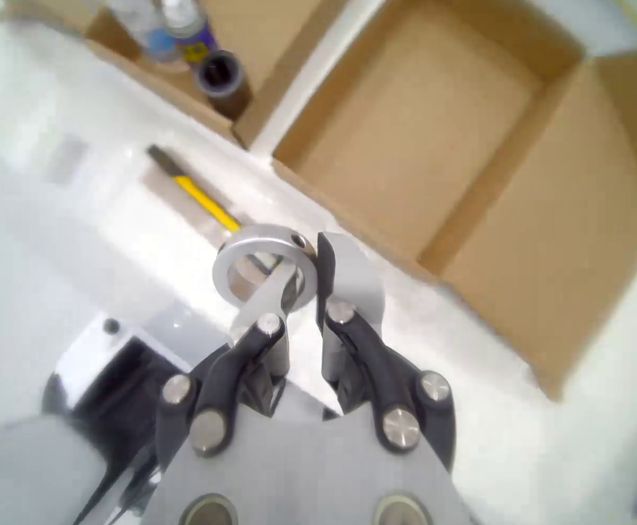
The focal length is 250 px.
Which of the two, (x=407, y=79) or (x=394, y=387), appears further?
(x=407, y=79)

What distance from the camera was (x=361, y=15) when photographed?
0.308 m

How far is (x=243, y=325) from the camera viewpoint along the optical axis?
0.088 metres

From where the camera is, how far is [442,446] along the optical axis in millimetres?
60

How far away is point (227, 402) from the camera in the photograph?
0.064 m

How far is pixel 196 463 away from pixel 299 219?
11.12 inches

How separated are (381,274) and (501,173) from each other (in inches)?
6.83

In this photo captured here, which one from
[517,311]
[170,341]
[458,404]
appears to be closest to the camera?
[170,341]

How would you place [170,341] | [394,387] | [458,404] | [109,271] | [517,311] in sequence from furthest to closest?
[458,404], [109,271], [517,311], [170,341], [394,387]

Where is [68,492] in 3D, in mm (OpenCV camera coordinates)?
(-348, 324, 303)

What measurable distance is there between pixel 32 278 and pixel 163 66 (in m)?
1.208

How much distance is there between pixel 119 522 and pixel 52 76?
1.148 m

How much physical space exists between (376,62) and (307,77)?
8.9cm

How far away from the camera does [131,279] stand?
0.313 meters

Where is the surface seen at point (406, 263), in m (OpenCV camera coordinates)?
(0.091, 0.002, 0.268)

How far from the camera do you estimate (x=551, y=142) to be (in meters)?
0.253

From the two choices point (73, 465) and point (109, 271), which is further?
point (73, 465)

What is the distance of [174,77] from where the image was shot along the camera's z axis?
0.305 m

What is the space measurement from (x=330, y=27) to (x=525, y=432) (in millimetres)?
600

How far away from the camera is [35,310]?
36.03 inches

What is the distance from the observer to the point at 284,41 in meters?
0.306

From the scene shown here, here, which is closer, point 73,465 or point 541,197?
point 541,197

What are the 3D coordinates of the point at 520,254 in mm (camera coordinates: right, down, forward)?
(216, -8, 269)
